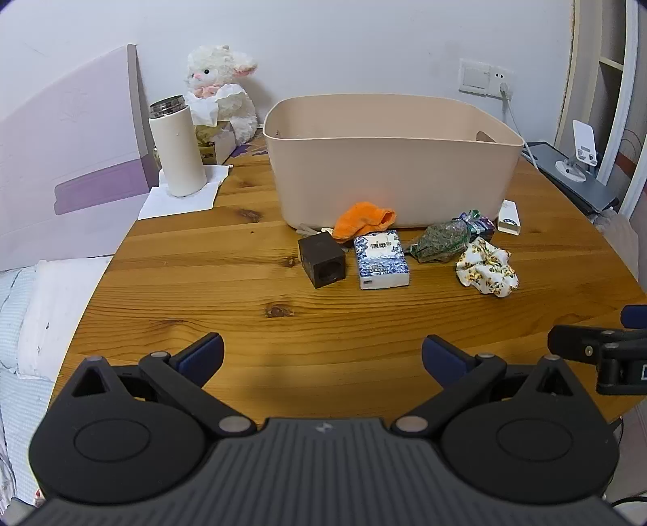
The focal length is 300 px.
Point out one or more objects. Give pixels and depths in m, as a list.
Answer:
- desk (181,290): 0.292 m
- blue-white tissue pack (380,259): 0.281 m
- beige bin (387,161): 0.275 m

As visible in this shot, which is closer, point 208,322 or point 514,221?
point 208,322

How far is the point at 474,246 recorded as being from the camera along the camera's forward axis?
279mm

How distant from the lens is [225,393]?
0.697 feet

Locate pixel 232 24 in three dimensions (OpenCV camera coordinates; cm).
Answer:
(-20.6, -53.1, 49.2)

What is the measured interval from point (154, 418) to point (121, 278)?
0.329 metres

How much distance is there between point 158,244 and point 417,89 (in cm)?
66.2

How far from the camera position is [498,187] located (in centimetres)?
30.3

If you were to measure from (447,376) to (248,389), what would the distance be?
0.528ft

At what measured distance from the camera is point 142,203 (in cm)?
64.9

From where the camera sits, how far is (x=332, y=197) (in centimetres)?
30.8

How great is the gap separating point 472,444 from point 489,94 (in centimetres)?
85.7

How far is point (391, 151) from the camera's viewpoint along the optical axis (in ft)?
0.876

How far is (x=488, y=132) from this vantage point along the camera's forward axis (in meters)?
0.354

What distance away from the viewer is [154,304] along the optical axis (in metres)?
0.279

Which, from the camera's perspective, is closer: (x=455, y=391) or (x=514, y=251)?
(x=455, y=391)

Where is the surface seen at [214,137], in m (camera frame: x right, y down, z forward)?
(-0.195, -0.221, 0.476)

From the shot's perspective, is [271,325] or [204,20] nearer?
[271,325]
